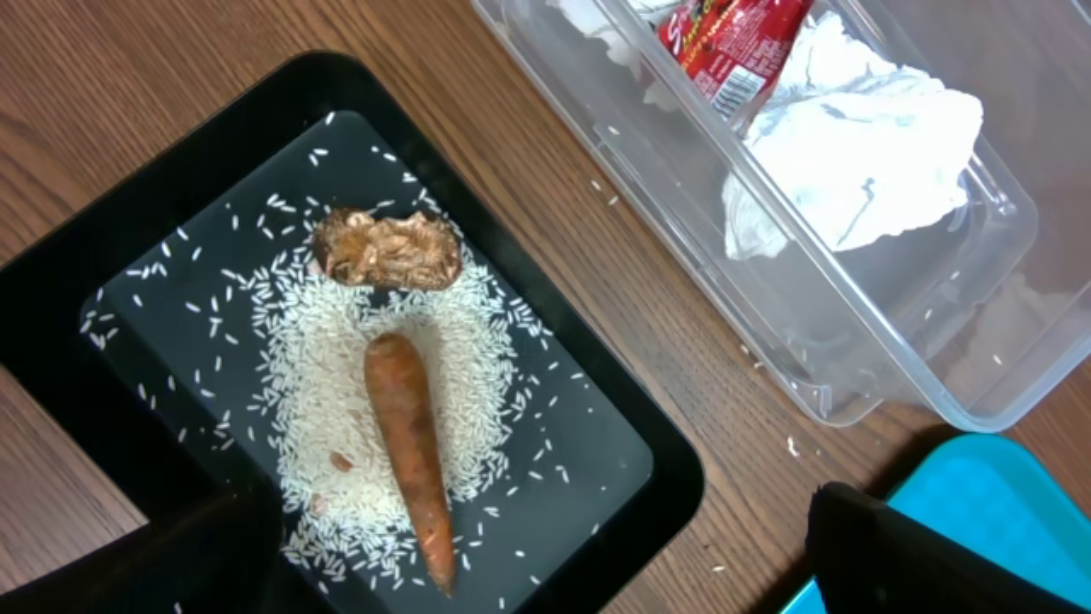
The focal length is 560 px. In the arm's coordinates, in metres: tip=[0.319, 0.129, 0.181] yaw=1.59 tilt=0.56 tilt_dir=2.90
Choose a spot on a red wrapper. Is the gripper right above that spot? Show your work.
Red wrapper: at (733, 36)
Going straight down, the gripper lands at: (484, 408)
Gap right in the image: about 0.120 m
Gap up in the image: about 0.190 m
Image right, in the arm's axes = (cos(yaw), sin(yaw)) = (cos(1.59), sin(1.59)) = (-0.019, 1.000)
Image up, in the arm's axes = (-sin(yaw), cos(yaw)) = (-1.000, -0.019)
Move = gap right * image right + gap up * image up = 0.120 * (-0.019, 1.000) + 0.190 * (-1.000, -0.019) = (-0.192, 0.116) m
New position = tip + move = (0.319, 0.129) + (-0.192, 0.116) = (0.127, 0.245) m
Distance to move = sqrt((-0.192)^2 + 0.116^2) = 0.224 m
Lined up (within 0.02 m)? 0.224 >= 0.02, so no
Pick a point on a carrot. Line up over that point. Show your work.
Carrot: at (411, 451)
Going straight down, the gripper lands at: (484, 408)
Gap right in the image: about -0.033 m
Gap up in the image: about -0.016 m
Image right, in the arm's axes = (cos(yaw), sin(yaw)) = (cos(1.59), sin(1.59)) = (-0.019, 1.000)
Image up, in the arm's axes = (-sin(yaw), cos(yaw)) = (-1.000, -0.019)
Move = gap right * image right + gap up * image up = -0.033 * (-0.019, 1.000) + (-0.016) * (-1.000, -0.019) = (0.017, -0.033) m
New position = tip + move = (0.319, 0.129) + (0.017, -0.033) = (0.336, 0.096) m
Distance to move = sqrt(0.017^2 + (-0.033)^2) = 0.037 m
Already lined up (within 0.02 m)? 0.037 >= 0.02, so no
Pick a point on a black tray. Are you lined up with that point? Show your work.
Black tray: at (173, 290)
Going straight down, the gripper lands at: (484, 408)
Gap right in the image: about -0.148 m
Gap up in the image: about 0.054 m
Image right, in the arm's axes = (cos(yaw), sin(yaw)) = (cos(1.59), sin(1.59)) = (-0.019, 1.000)
Image up, in the arm's axes = (-sin(yaw), cos(yaw)) = (-1.000, -0.019)
Move = gap right * image right + gap up * image up = -0.148 * (-0.019, 1.000) + 0.054 * (-1.000, -0.019) = (-0.051, -0.149) m
New position = tip + move = (0.319, 0.129) + (-0.051, -0.149) = (0.268, -0.020) m
Distance to move = sqrt((-0.051)^2 + (-0.149)^2) = 0.157 m
Lined up (within 0.02 m)? 0.157 >= 0.02, so no
